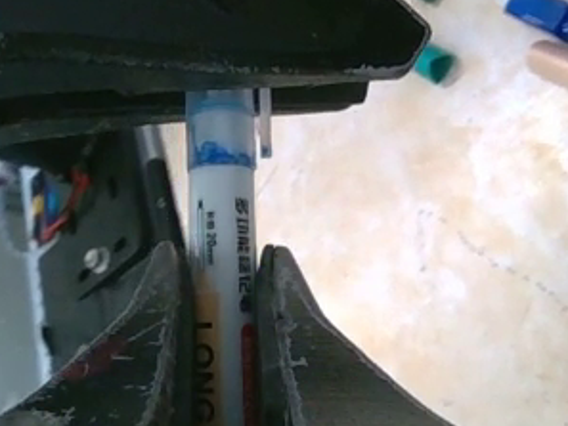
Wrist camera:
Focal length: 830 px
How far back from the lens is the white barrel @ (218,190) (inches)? about 5.3 in
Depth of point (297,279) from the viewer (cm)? about 12.5 cm
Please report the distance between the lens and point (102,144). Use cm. about 46.0 cm
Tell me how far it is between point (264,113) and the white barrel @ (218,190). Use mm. about 21 mm
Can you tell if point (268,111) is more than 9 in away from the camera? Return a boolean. false
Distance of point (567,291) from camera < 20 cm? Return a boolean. false
